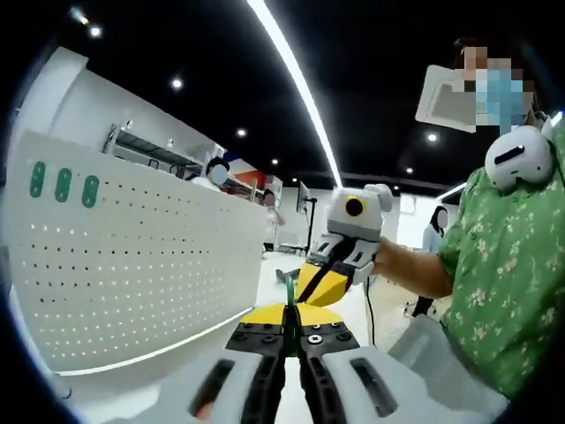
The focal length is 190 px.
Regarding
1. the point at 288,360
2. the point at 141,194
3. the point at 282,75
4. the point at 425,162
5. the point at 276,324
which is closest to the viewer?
the point at 276,324

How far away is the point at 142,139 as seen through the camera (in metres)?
1.542

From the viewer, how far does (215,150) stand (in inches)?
110.05

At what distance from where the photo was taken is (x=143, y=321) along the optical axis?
0.746 ft

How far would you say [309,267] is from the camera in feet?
0.608

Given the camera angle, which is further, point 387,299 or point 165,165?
point 387,299

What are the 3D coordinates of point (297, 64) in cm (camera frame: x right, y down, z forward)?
(9.4, -145.4, 135.3)

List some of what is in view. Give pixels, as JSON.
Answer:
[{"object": "pegboard panel", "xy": [124, 265]}]

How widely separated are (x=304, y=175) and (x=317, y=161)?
3.621ft

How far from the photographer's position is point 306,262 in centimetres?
19.5

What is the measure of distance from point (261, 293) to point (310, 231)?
1.644m

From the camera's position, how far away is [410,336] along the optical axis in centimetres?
27.5

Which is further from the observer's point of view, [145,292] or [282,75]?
[282,75]

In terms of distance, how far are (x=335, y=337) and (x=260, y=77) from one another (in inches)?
109.45

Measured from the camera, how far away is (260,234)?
2.050 feet

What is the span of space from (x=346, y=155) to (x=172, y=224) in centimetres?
425.6

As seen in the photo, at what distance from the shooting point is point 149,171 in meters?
0.243

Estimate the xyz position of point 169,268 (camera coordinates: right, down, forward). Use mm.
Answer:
(-227, 103, 299)
